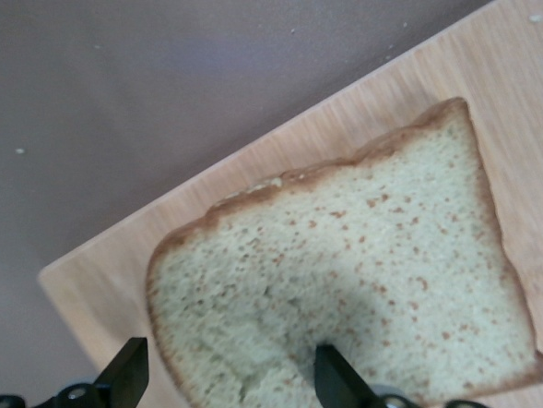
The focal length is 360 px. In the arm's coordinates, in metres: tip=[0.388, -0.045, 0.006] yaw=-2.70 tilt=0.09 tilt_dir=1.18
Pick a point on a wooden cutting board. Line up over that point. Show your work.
Wooden cutting board: at (491, 59)
Where the gripper would land: (236, 353)
Gap right in the picture ~ 0.102 m
Gap up in the picture ~ 0.123 m
Picture right, in the arm's axes = (cos(yaw), sin(yaw)) = (cos(-2.70), sin(-2.70)) = (-0.904, -0.427)
Picture up, in the arm's axes = (-sin(yaw), cos(yaw)) = (0.427, -0.904)
Move = gap right * picture right + gap up * picture up = 0.102 * (-0.904, -0.427) + 0.123 * (0.427, -0.904) = (-0.040, -0.155) m
New position = tip + move = (0.388, -0.045) + (-0.040, -0.155) = (0.348, -0.200) m
Length of the move = sqrt((-0.040)**2 + (-0.155)**2) = 0.160 m
Lined up to begin with (within 0.02 m)? 0.160 >= 0.02, so no
